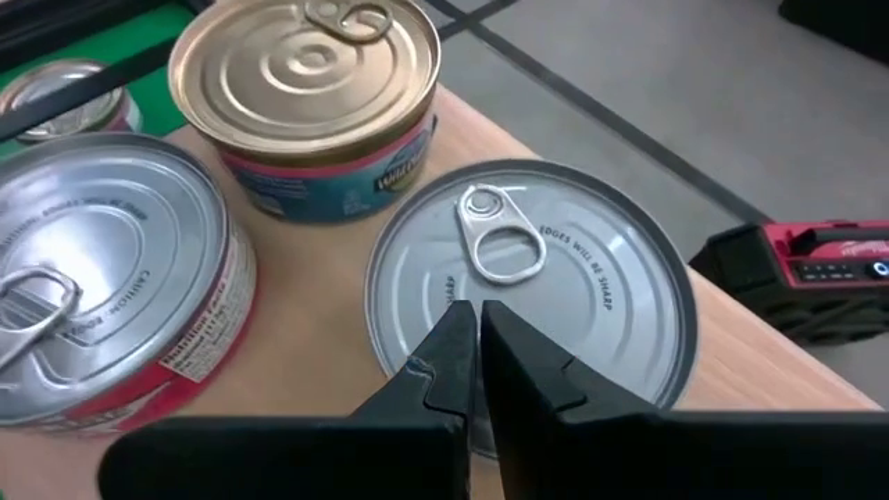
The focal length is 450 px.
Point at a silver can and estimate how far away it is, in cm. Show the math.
Location: (517, 234)
Opposite edges: (371, 256), (692, 294)
Size in pixels = √((692 - 371)² + (294 - 256)²) = 323 px
Real size ≈ 8.4 cm
Depth = focal length · real size / size in pixels = 450 · 8.4 / 323 = 11.7 cm
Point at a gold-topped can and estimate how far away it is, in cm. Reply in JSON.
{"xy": [303, 75], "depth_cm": 14.2}
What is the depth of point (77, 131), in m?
0.32
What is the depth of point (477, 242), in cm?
12.4
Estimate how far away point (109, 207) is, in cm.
12.6
